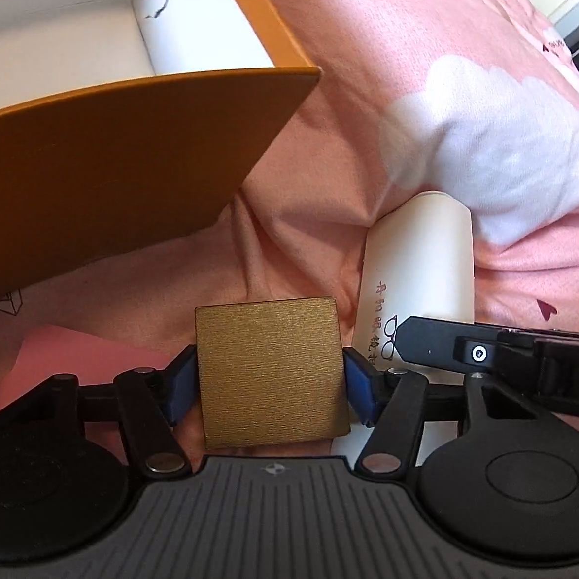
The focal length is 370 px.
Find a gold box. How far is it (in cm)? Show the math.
Position in the image: (270, 372)
Edge pixels: (265, 301), (277, 445)
Span in pixels = √((277 − 265)² + (445 − 301)²) = 144 px
Real span ≈ 5.6 cm
Depth = focal length × real span / span in pixels = 370 × 5.6 / 144 = 14.4 cm
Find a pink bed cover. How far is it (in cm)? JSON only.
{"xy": [371, 86], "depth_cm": 16.6}
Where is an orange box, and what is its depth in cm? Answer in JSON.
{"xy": [76, 170], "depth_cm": 8.8}
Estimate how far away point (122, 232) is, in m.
0.146
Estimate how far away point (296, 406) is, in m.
0.131
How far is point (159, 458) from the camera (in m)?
0.062
